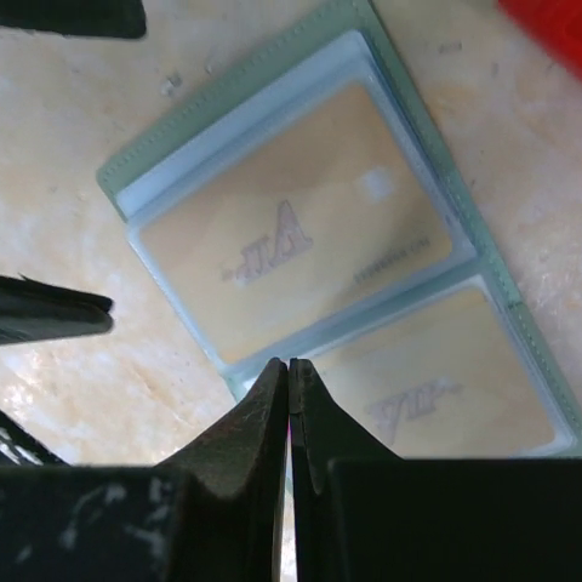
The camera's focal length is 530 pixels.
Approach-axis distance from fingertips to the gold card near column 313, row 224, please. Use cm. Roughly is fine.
4 cm.

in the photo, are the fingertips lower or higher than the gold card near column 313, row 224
Lower.

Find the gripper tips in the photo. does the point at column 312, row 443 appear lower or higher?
Lower.

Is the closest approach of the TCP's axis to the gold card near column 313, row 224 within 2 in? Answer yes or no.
Yes.

